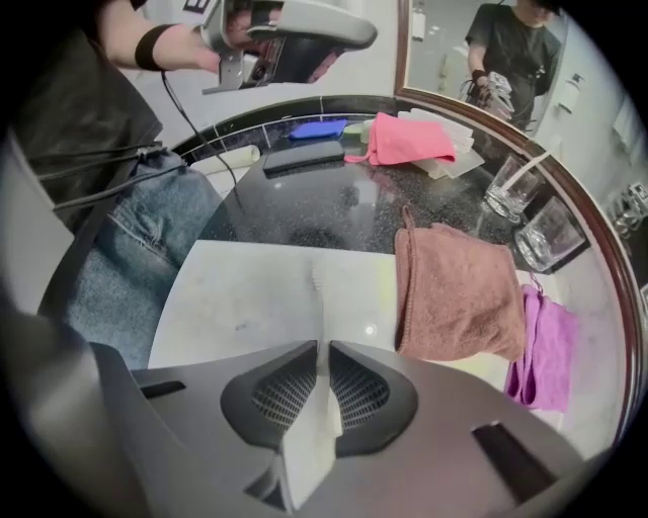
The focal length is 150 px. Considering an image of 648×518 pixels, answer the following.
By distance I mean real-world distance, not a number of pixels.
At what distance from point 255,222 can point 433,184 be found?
0.30m

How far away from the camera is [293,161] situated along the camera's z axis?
0.26 metres

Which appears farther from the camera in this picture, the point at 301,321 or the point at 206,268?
the point at 206,268

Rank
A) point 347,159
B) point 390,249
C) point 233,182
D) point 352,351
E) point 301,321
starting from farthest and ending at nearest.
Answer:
point 233,182 → point 347,159 → point 390,249 → point 301,321 → point 352,351

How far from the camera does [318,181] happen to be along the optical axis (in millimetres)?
236

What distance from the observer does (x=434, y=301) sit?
11.9 centimetres

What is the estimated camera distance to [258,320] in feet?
0.46

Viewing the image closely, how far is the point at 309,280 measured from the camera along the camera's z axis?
0.15m

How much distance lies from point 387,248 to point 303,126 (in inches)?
19.65

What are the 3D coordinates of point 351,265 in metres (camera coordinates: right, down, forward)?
(0.027, 0.003, 0.157)

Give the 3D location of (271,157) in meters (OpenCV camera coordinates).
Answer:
(-0.118, -0.232, 0.287)

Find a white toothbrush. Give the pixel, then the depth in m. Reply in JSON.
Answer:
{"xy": [316, 287], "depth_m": 0.150}

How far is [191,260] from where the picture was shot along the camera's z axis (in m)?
0.19

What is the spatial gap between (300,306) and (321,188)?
0.18 meters

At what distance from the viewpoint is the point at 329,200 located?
0.21 metres

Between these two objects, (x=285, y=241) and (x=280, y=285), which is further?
(x=285, y=241)

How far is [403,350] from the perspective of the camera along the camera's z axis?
0.10m

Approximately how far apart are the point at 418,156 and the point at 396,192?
73mm
